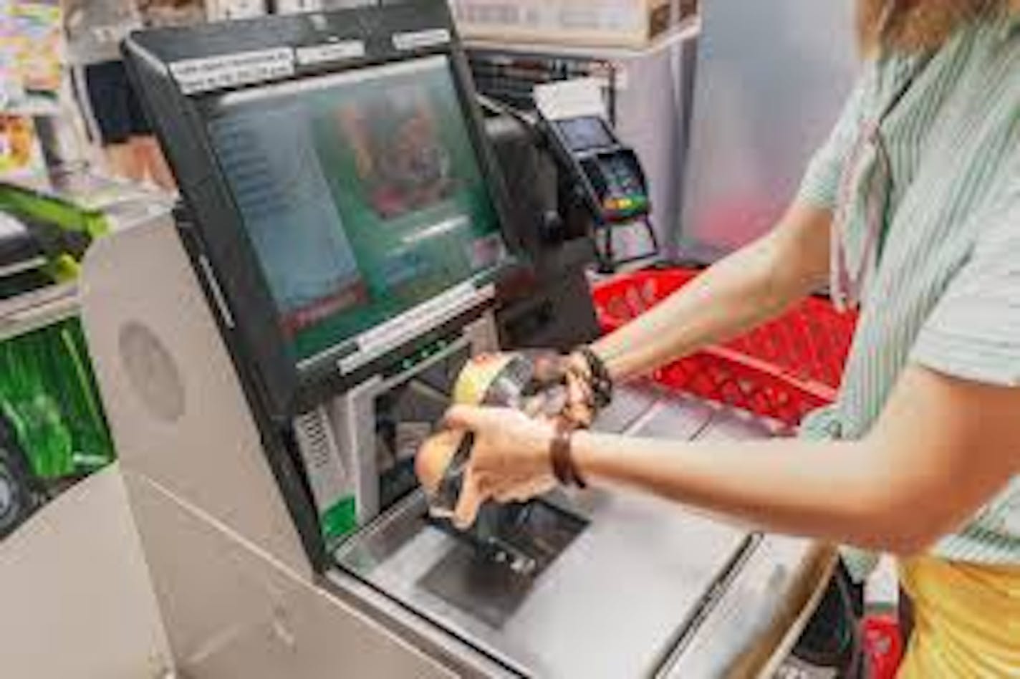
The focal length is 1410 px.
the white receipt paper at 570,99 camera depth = 1.60 m
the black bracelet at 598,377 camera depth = 1.44 m
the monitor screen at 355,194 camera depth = 1.37 m
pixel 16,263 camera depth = 1.59 m
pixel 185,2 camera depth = 1.92 m
